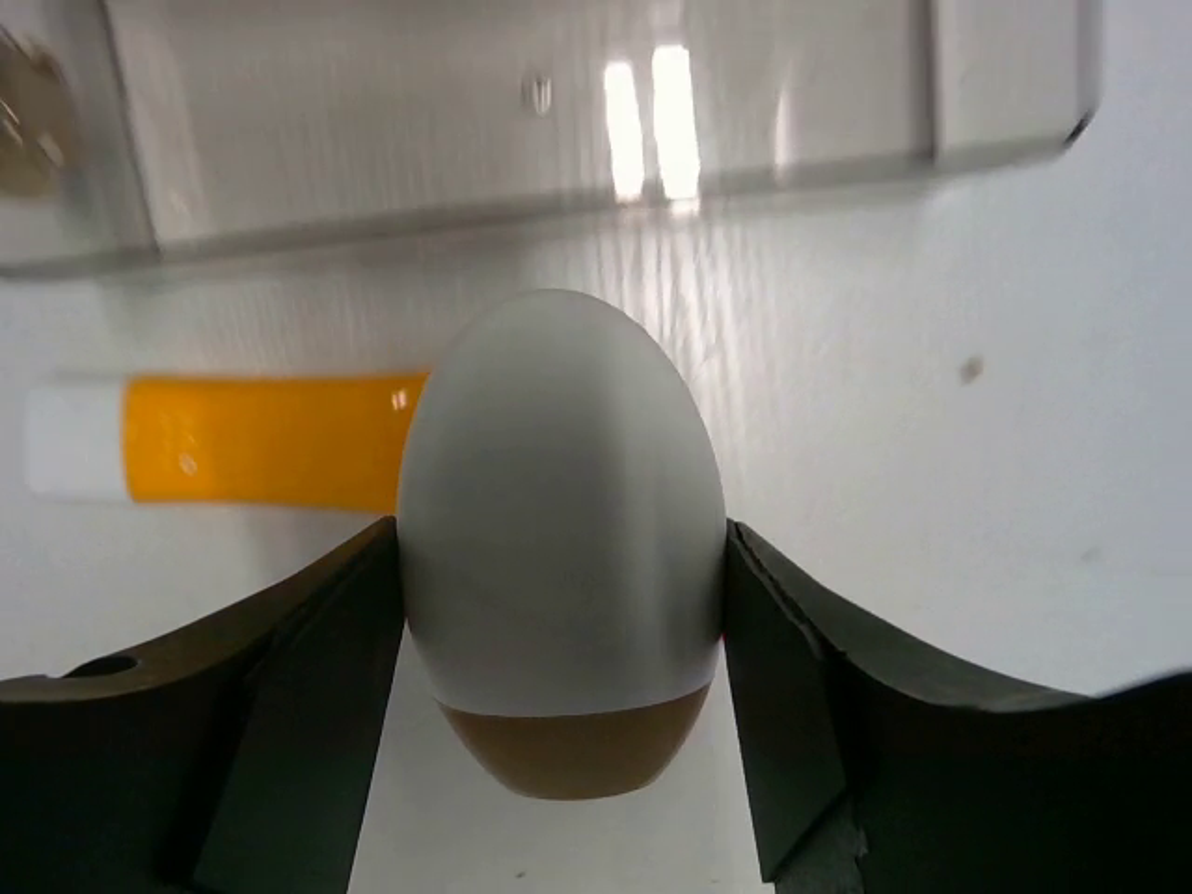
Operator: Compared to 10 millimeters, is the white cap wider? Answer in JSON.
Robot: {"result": true}
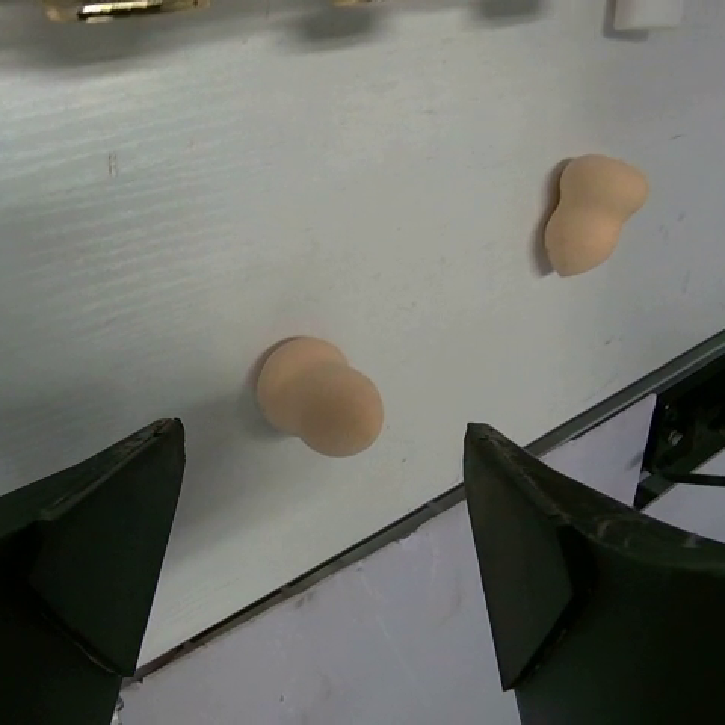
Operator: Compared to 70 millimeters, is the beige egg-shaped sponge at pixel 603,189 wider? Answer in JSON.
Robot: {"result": false}
